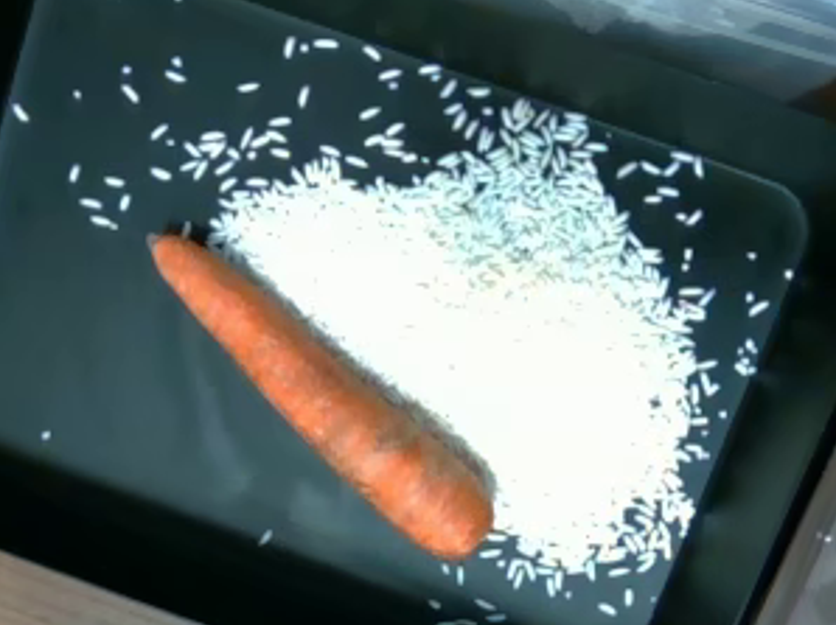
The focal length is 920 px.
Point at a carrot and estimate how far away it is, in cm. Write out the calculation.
Position in the image: (410, 475)
Opposite edges: (157, 236), (479, 540)
Apparent size = √((479 − 157)² + (540 − 236)²) = 443 px
Physical size ≈ 13.5 cm
Depth = focal length × physical size ÷ apparent size = 920 × 13.5 ÷ 443 = 28.0 cm
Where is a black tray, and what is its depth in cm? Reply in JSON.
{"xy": [12, 424], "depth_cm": 30.3}
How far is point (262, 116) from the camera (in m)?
0.279
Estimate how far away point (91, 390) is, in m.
0.298
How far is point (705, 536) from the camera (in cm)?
28.2
